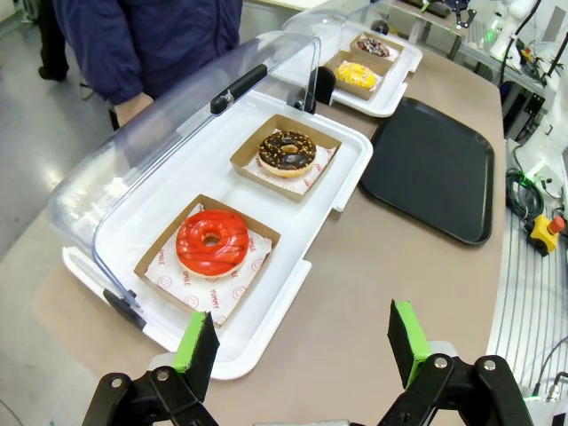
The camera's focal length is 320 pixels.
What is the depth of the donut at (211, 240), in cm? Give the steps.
Physical size: about 9.0 cm
Edges: (176, 243), (248, 243)
Size in the image = 248 - 176 = 72 px
Distance from the camera = focal length * physical size / size in the image = 320 * 9.0 / 72 = 40.0 cm
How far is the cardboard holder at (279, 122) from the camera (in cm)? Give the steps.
Physical size: about 13.3 cm
Edges: (248, 137), (323, 174)
Size in the image = sqrt((323 - 248)^2 + (174 - 137)^2) = 84 px
Distance from the camera = focal length * physical size / size in the image = 320 * 13.3 / 84 = 50.7 cm
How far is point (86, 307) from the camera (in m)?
0.357
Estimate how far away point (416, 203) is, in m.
0.510
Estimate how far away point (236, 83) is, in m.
0.298
